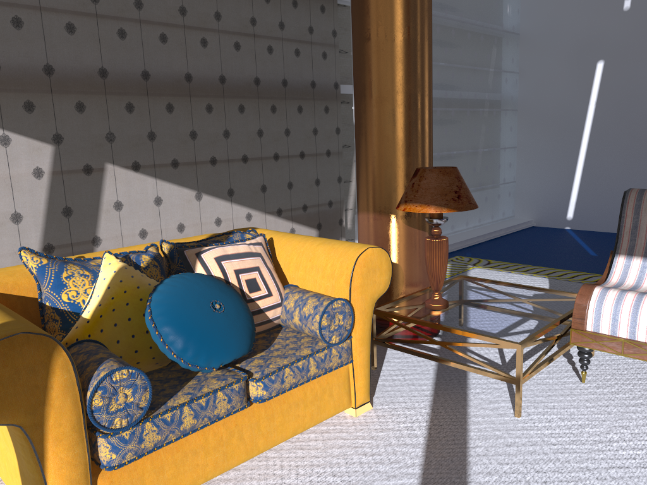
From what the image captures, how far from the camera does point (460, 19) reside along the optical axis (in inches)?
257

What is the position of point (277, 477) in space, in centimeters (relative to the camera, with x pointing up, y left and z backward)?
(-92, 23, -225)

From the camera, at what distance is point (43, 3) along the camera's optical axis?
137 inches

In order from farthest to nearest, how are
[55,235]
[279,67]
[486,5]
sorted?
1. [486,5]
2. [279,67]
3. [55,235]

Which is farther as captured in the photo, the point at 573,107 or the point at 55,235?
the point at 573,107

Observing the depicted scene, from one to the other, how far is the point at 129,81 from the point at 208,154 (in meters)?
0.80

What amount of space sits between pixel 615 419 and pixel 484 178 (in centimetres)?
509

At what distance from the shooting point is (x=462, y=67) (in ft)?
21.9

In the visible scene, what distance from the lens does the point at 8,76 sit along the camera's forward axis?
11.1 feet

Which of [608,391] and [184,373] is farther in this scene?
[608,391]

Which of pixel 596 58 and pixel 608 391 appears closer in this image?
pixel 608 391

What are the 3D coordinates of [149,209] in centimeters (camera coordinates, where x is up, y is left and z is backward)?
(29, 137, -414)

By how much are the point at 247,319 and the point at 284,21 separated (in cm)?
341

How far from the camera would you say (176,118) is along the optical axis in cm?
421

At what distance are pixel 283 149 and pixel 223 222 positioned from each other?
0.89 meters

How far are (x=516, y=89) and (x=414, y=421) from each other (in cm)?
626

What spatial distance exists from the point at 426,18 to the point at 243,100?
1.84m

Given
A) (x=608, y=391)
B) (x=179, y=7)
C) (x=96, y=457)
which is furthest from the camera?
(x=179, y=7)

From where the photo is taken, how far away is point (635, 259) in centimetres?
309

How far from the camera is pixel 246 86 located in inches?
183

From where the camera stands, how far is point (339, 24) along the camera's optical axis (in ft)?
17.9

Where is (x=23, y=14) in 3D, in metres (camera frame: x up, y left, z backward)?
(1.42, 1.90, -3.40)

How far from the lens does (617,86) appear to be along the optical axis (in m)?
6.88
